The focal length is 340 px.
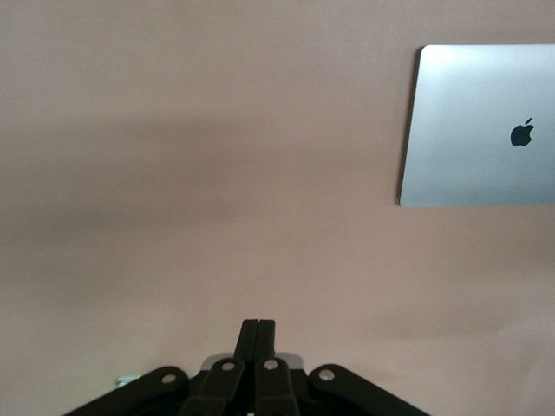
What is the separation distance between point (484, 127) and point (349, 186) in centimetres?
19.1

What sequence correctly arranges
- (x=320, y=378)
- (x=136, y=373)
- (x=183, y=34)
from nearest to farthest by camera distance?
(x=320, y=378), (x=183, y=34), (x=136, y=373)

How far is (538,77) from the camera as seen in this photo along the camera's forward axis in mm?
418

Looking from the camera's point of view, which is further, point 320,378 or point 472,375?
point 472,375

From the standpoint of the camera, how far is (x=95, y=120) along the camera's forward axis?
1.357ft

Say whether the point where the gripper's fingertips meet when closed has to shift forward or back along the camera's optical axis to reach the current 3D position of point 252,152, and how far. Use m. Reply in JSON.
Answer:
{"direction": "forward", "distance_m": 0.277}

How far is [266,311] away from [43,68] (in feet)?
1.468

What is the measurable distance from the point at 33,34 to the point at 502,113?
1.878 feet

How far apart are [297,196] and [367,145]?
0.379 feet

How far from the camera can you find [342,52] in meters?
0.397

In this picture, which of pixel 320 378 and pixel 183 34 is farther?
pixel 183 34

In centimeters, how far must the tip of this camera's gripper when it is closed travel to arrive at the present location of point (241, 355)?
3.9

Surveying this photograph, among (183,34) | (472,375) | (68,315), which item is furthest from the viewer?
(472,375)

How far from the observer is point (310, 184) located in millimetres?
464

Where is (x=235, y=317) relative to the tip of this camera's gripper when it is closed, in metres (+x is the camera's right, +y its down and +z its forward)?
(-0.064, 0.113, 0.390)

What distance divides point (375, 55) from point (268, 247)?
293 mm

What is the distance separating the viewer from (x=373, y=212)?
488mm

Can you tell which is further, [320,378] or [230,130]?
[230,130]

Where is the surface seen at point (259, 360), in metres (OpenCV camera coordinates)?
(-0.007, 0.054, 0.121)

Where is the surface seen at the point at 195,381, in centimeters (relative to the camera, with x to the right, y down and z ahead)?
(-3.1, 6.2, 12.1)

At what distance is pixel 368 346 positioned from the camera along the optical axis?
1.962ft

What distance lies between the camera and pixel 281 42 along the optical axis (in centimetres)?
38.9

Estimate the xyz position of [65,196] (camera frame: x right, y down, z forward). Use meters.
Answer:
(-0.291, -0.021, 0.451)

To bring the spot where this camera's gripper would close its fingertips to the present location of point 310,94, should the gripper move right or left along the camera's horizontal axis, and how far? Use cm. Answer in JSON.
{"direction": "right", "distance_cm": 4.7}

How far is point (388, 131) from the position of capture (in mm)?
440

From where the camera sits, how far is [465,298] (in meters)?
0.565

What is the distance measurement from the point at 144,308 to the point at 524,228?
0.609 metres
